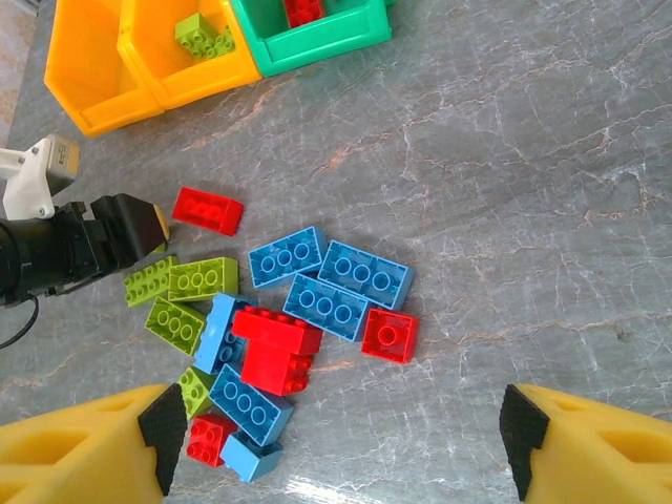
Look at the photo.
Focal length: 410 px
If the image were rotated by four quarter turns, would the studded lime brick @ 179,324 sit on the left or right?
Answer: Left.
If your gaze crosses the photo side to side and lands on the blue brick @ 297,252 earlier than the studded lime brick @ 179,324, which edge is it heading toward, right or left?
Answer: Left.
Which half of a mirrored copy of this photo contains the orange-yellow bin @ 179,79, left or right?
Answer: Right.
